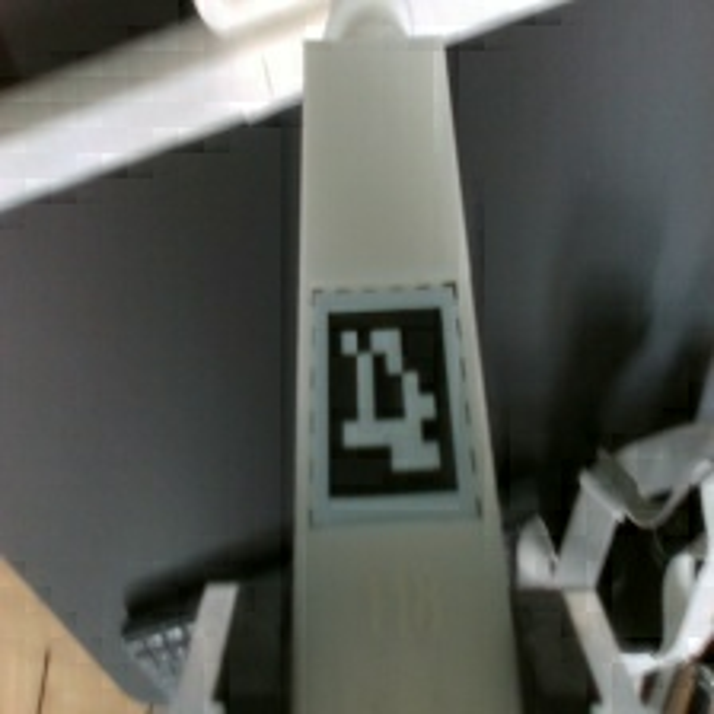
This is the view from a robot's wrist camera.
Q: Can you tell how far the spot at pixel x=125, y=151 is from the camera? Answer in millimeters.
A: about 268 mm
Q: What is the direct line distance between the spot at pixel x=125, y=151 and the spot at pixel x=677, y=173? Answer in millimeters.
A: about 350 mm
Q: Work out how far the spot at pixel x=272, y=167 is from the spot at pixel x=511, y=543. Answer in millimeters.
A: about 309 mm
Q: Give the depth of the spot at pixel x=511, y=543 relative to the camera. Answer in millimeters.
A: about 479 mm
Q: Next: the spot at pixel x=677, y=173 or the spot at pixel x=202, y=444, which is closer to the camera?
A: the spot at pixel x=677, y=173
